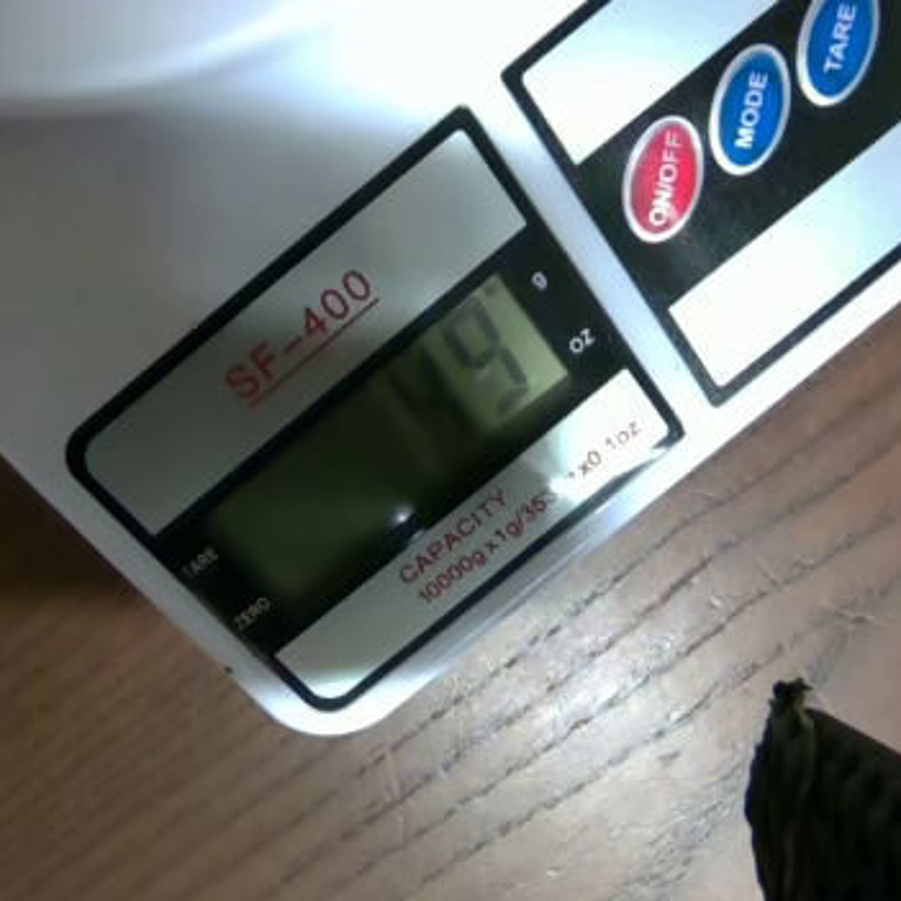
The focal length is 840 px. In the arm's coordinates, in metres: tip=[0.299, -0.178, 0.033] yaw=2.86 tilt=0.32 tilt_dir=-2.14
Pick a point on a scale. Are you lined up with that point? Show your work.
Scale: pixel (358, 281)
Spot straight below the gripper: (344, 668)
Offset right in the image ≈ 0.001 m
Offset up in the image ≈ 0.054 m
Image right, in the arm's axes = (cos(yaw), sin(yaw)) = (cos(2.86), sin(2.86)) = (-0.961, 0.278)
Image up, in the arm's axes = (-sin(yaw), cos(yaw)) = (-0.278, -0.961)
Move = offset right * image right + offset up * image up = 0.001 * (-0.961, 0.278) + 0.054 * (-0.278, -0.961) = (-0.016, -0.052) m
New position = tip + move = (0.299, -0.178) + (-0.016, -0.052) = (0.283, -0.230) m
Distance to move = sqrt((-0.016)^2 + (-0.052)^2) = 0.054 m
Lined up (within 0.02 m)? 0.054 >= 0.02, so no
